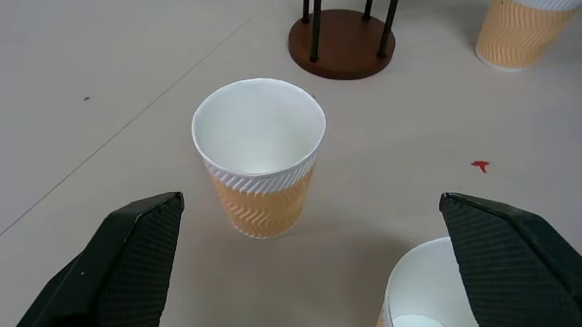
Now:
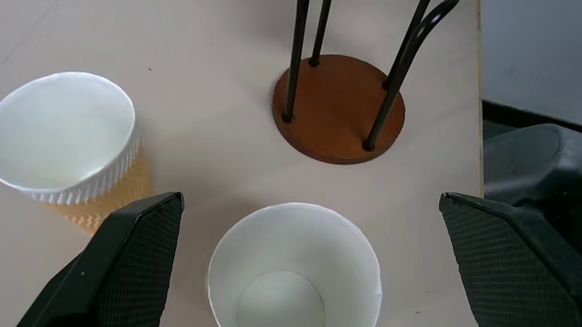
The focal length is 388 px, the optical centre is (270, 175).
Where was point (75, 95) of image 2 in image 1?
[267, 101]
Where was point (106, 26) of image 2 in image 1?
[280, 54]
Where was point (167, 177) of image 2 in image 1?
[317, 197]
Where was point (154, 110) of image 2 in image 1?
hidden
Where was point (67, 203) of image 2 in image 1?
[246, 192]
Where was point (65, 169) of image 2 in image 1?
[235, 166]
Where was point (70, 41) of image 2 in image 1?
[247, 62]
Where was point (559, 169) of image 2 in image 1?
out of view
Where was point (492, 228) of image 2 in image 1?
on the gripper
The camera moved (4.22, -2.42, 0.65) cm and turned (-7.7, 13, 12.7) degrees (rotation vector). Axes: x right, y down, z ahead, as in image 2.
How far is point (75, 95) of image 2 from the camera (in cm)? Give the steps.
In image 1: (267, 101)
Lens distortion: small
With the camera's turn undone = (267, 101) rotated by (7.7, -13, -12.7) degrees = (152, 55)
Disparity in x = 152 - 75 = 77 px
Pixels from centre = 152 - 270 = -118 px
Depth = (focal length * move right - pixels from centre * move ahead) / disparity = (388 * 4.22 - (-118) * 0.65) / 77 = (1637.36 - (-76.7)) / 77 = 1714.06 / 77 = 22.3 cm
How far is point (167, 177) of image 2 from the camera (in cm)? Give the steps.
In image 1: (317, 197)
Lens distortion: small
With the camera's turn undone = (317, 197) rotated by (7.7, -13, -12.7) degrees = (227, 144)
Disparity in x = 227 - 167 = 60 px
Pixels from centre = 227 - 270 = -43 px
Depth = (focal length * move right - pixels from centre * move ahead) / disparity = (388 * 4.22 - (-43) * 0.65) / 60 = (1637.36 - (-27.95)) / 60 = 1665.31 / 60 = 27.8 cm
